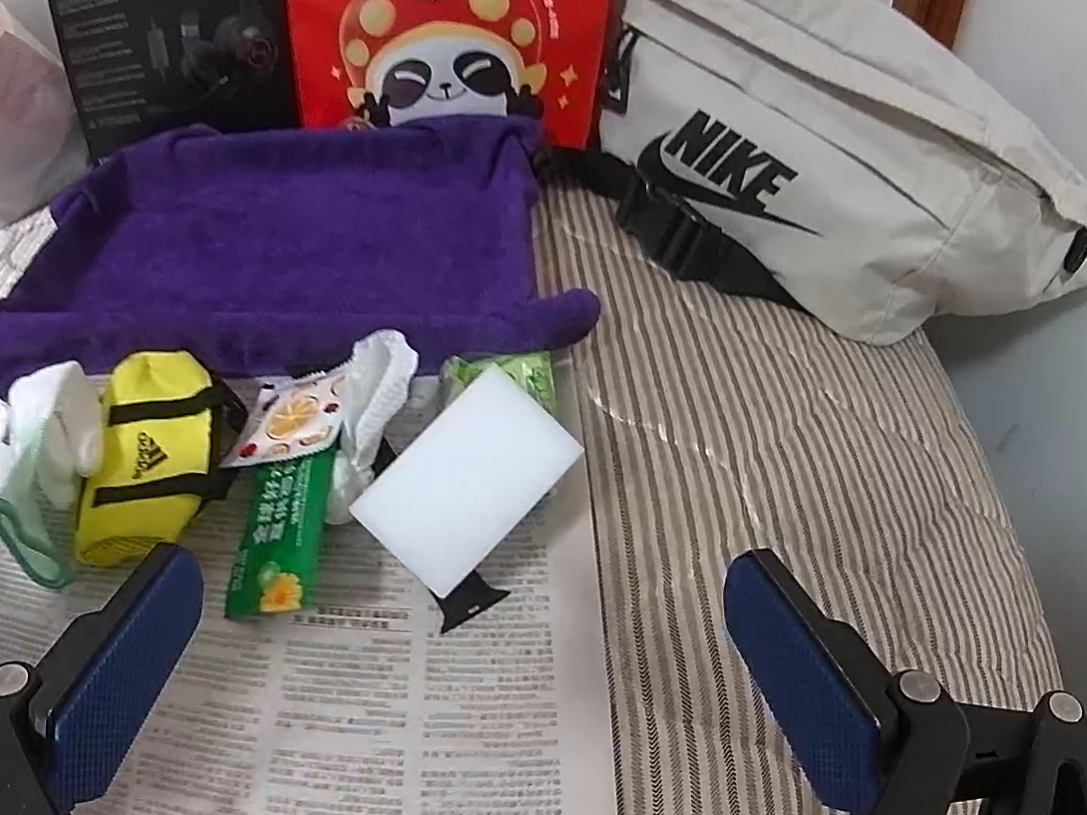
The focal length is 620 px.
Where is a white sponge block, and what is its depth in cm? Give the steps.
Position in the image: (473, 475)
Edge pixels: (395, 555), (538, 406)
Span in the image = √((538 - 395)² + (555 - 406)²) = 207 px
Actual span ≈ 8.0 cm
Distance = focal length × actual span / span in the image = 620 × 8.0 / 207 = 24.0 cm
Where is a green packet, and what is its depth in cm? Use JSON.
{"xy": [283, 530], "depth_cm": 24.5}
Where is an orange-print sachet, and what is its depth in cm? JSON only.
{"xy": [293, 430], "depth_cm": 27.0}
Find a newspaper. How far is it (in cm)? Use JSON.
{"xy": [353, 724], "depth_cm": 20.5}
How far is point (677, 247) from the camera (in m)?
0.38
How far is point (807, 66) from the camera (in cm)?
29.0
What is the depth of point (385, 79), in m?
0.41
